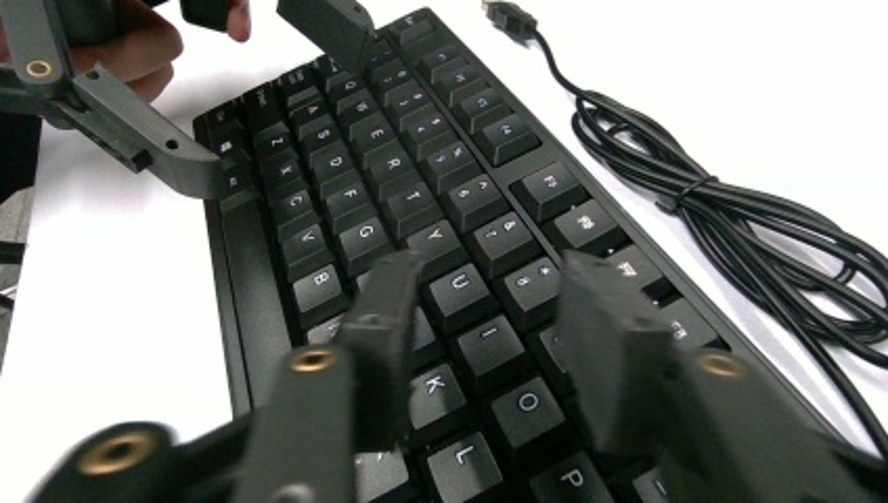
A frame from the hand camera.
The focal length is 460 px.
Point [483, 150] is 18mm above the table.
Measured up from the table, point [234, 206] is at 17mm.
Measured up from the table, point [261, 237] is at 17mm.
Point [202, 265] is 0mm above the table.
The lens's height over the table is 133mm.
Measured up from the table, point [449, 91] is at 21mm.
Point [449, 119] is 19mm above the table.
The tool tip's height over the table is 36mm.
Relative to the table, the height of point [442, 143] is 19mm.
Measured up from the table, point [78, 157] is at 0mm.
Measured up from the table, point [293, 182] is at 18mm.
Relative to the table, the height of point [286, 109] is 15mm.
